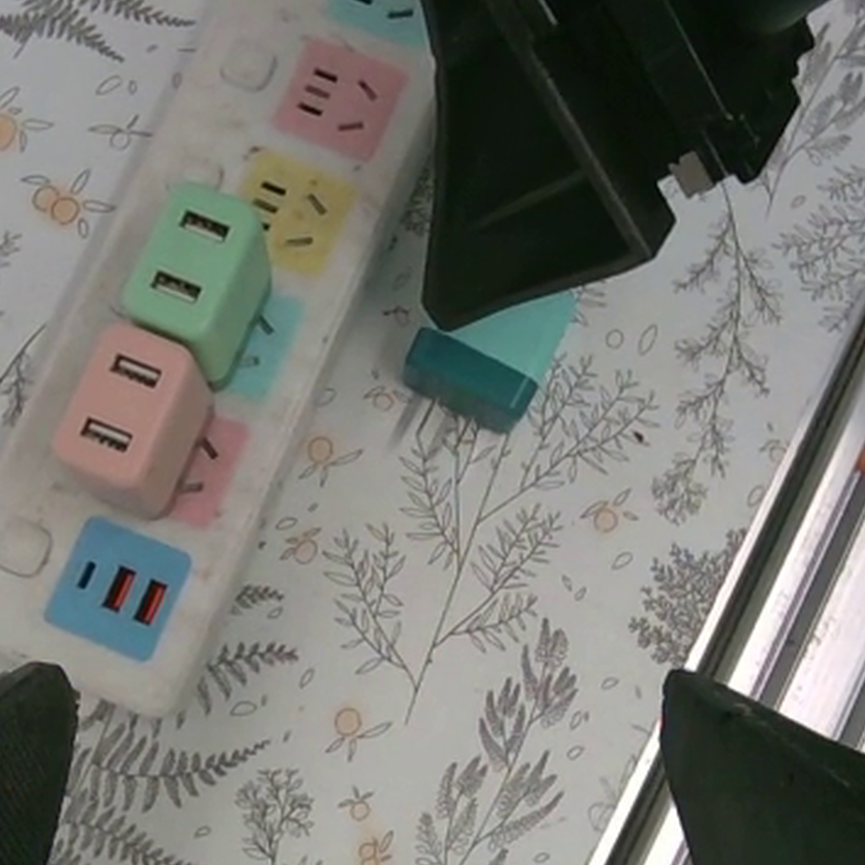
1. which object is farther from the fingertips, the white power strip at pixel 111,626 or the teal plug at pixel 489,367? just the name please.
The teal plug
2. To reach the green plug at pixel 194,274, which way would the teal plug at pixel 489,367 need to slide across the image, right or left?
Left
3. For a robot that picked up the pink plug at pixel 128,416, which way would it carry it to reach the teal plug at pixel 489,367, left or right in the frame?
Right
